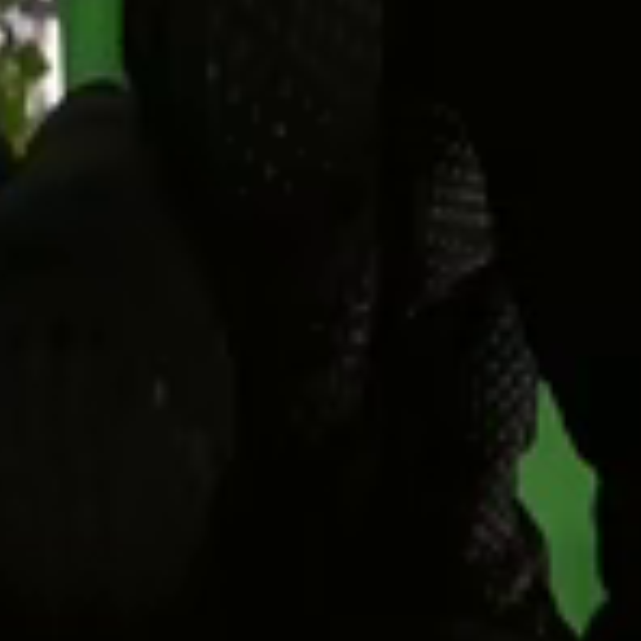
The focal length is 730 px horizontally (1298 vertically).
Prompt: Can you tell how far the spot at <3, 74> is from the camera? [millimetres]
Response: 2771 mm

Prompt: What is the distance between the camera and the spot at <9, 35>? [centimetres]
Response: 275.6 cm

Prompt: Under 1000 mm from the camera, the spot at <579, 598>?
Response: no

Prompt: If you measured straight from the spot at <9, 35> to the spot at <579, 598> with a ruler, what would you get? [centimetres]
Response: 234.4 cm

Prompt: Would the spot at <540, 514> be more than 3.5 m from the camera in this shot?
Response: no

